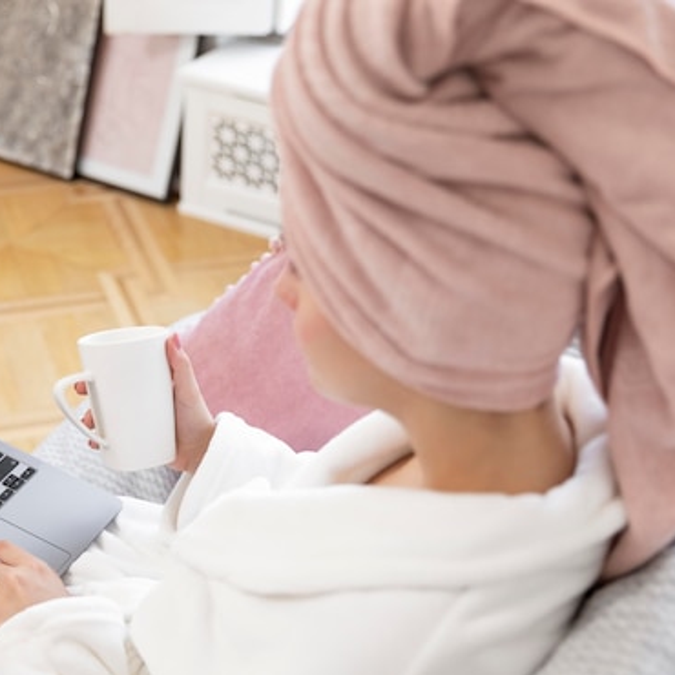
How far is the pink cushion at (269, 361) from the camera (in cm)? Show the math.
Opposite edges: (229, 286), (315, 450)
Actual size ≈ 22.7 cm
Apparent size = √((315 - 229)² + (450 - 286)²) = 185 px
Focal length ≈ 1410 px
Depth = focal length · actual size / apparent size = 1410 · 22.7 / 185 = 173.0 cm
